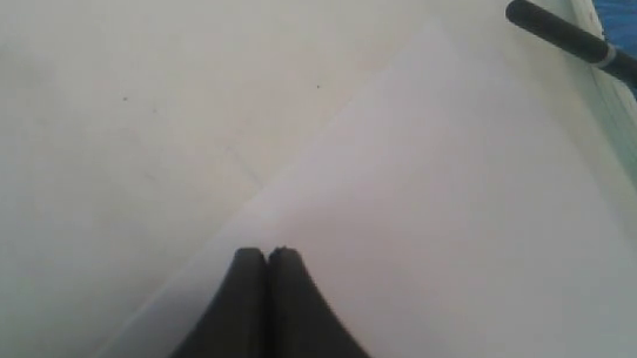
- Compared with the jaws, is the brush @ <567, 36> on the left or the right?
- Right, that's it.
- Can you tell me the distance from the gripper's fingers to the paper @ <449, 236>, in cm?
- 6.7 cm away.
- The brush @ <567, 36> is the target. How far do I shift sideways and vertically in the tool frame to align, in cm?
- Go 11.6 cm to the right and 2.9 cm up.
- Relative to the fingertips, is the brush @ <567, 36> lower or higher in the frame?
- The brush @ <567, 36> is higher in the frame.
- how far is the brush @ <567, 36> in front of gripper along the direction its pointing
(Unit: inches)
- 4.8 in or so.
